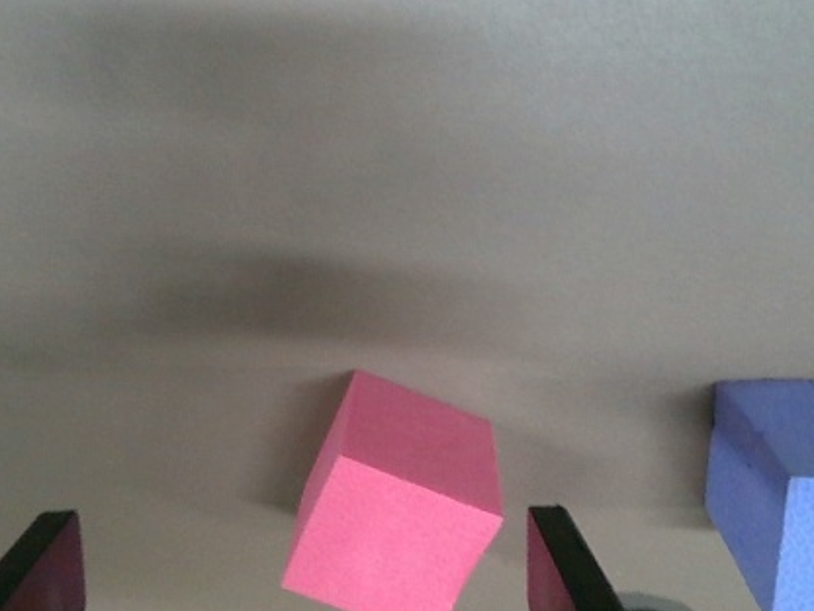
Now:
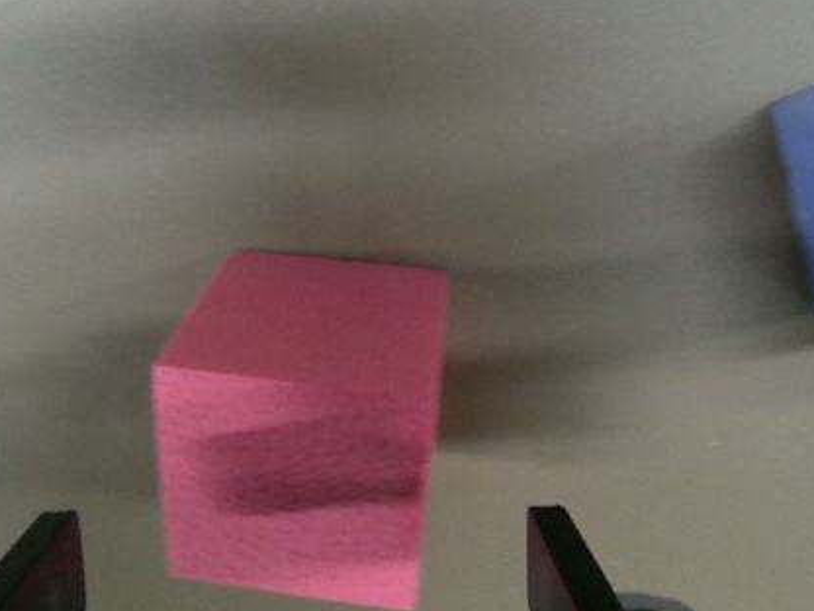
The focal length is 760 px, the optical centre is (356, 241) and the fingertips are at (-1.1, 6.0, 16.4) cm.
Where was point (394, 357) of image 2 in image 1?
[472, 482]
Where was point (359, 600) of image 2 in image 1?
out of view
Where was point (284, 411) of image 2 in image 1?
[404, 502]
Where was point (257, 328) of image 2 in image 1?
[386, 439]
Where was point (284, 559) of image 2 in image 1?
[365, 592]
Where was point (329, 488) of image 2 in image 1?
[413, 555]
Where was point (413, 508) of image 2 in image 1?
[461, 579]
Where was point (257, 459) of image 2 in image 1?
[374, 527]
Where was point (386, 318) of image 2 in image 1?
[462, 451]
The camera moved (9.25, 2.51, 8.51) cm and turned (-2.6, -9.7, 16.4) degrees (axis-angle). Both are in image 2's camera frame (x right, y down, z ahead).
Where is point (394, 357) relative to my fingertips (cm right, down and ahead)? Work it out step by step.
Same point in image 1: (472, 482)
Lens distortion: small
Without the rotation = (472, 482) rotated by (2.6, 9.7, -16.4) degrees = (667, 393)
Shift in x = 667 - 394 = 273 px
Pixels from centre = 667 - 356 = 311 px
Depth = (focal length * move right - pixels from centre * move ahead) / shift = (760 * 9.25 - 311 * 8.51) / 273 = (7030 - 2646.61) / 273 = 4383.39 / 273 = 16.1 cm
Right of the camera = (x - centre x) * depth / focal length = (394 - 356) * 16.1 / 760 = 0.8 cm
Down from the camera = (y - centre y) * depth / focal length = (357 - 241) * 16.1 / 760 = 2.5 cm
Offset = (right, down, depth) - fingertips = (0.8, 2.5, 16.1) - (-1.1, 6.0, 16.4) = (1.9, -3.5, -0.3) cm
If I closed now, would that point be between the fingertips? no
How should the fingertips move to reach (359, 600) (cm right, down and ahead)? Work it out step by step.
Same point in image 1: out of view, so can't triangulate
Depth ~ 17.1 cm
Right of the camera = (x - centre x) * depth / focal length = (359 - 356) * 17.1 / 760 = 0.1 cm
Down from the camera = (y - centre y) * depth / focal length = (600 - 241) * 17.1 / 760 = 8.1 cm
Offset = (right, down, depth) - fingertips = (0.1, 8.1, 17.1) - (-1.1, 6.0, 16.4) = (1.2, 2.1, 0.7) cm
If I closed now, would that point be between the fingertips? no
